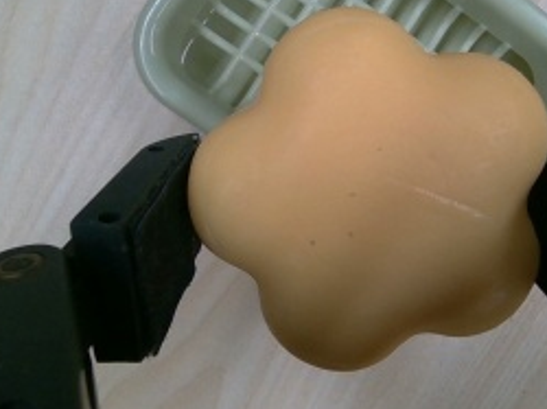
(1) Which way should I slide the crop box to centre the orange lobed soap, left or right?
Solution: Right.
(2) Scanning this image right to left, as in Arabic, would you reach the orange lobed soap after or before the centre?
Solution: Before.
